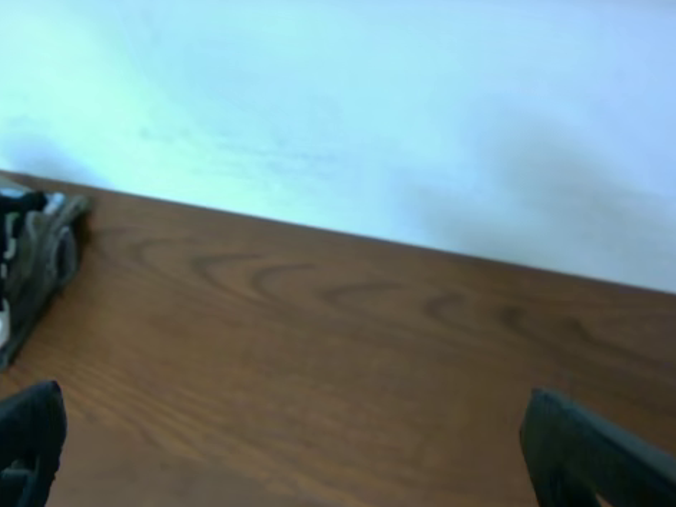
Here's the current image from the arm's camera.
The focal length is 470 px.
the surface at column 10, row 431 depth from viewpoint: 2.9 inches
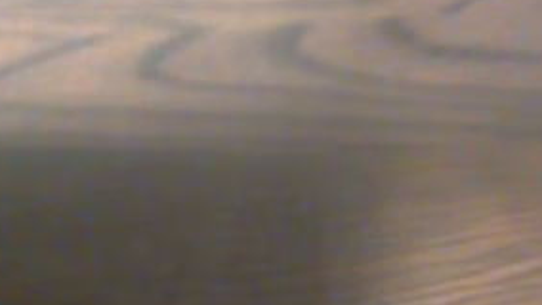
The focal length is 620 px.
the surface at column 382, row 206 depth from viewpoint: 15.1 inches
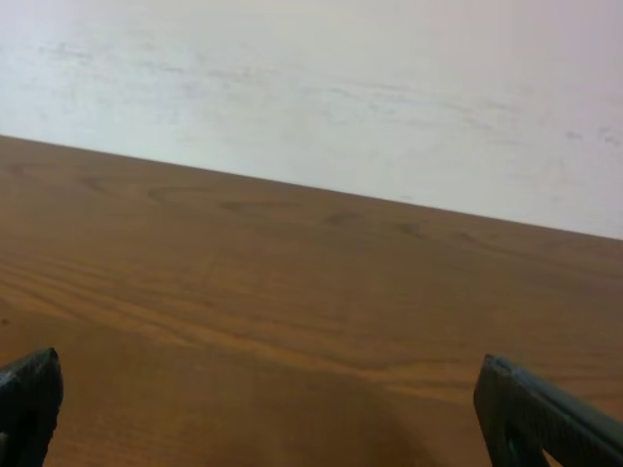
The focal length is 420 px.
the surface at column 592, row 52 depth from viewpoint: 20.0 inches
